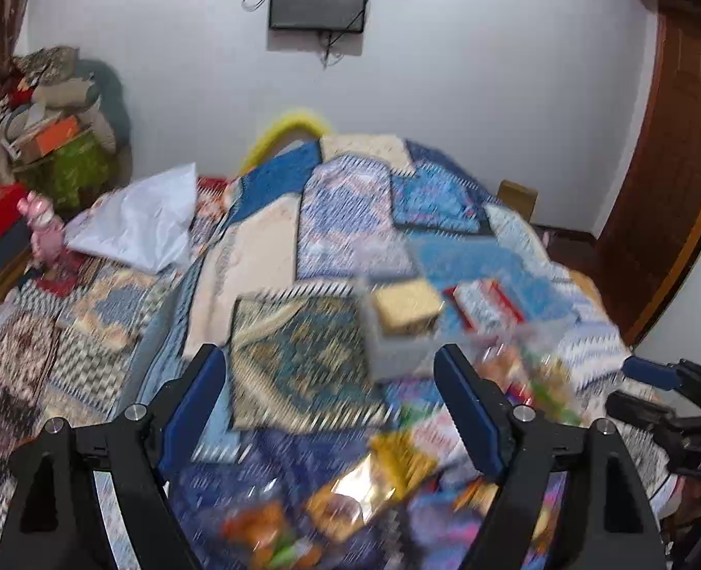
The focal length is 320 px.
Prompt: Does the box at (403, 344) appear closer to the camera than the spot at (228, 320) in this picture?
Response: yes

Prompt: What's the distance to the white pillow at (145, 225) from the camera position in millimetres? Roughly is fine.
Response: 712 mm

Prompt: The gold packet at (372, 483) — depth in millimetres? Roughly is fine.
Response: 208 mm

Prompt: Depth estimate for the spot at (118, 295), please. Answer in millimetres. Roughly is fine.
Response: 548 mm

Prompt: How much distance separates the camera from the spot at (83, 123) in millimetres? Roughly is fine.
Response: 902 mm

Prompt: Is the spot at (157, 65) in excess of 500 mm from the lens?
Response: yes

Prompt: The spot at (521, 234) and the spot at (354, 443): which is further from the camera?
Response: the spot at (521, 234)

